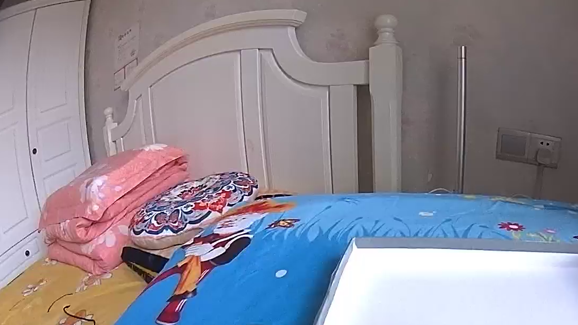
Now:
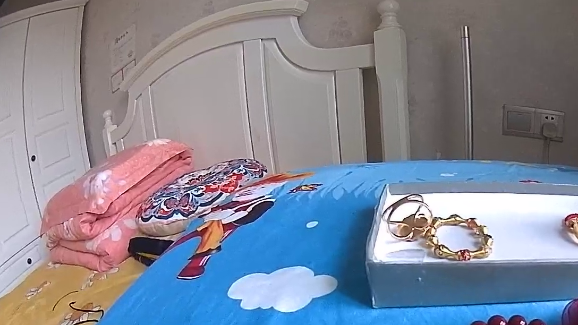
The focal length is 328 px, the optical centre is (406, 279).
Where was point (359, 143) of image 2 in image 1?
[351, 160]
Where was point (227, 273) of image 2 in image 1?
[198, 324]
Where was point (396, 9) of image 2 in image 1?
[394, 25]
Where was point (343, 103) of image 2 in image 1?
[336, 119]
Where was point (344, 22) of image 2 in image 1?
[342, 35]
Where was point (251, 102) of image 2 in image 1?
[246, 112]
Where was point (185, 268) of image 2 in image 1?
[163, 312]
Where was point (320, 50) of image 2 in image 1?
[315, 64]
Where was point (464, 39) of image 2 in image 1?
[460, 60]
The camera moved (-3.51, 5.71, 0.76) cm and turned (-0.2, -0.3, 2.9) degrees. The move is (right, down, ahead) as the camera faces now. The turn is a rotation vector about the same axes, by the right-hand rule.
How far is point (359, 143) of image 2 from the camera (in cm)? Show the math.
In image 1: (351, 160)
Lens distortion: too large to triangulate
Depth by eye ≈ 87.9 cm
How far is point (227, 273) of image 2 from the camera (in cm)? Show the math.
In image 1: (198, 324)
Lens distortion: too large to triangulate
Depth by eye ≈ 25.8 cm
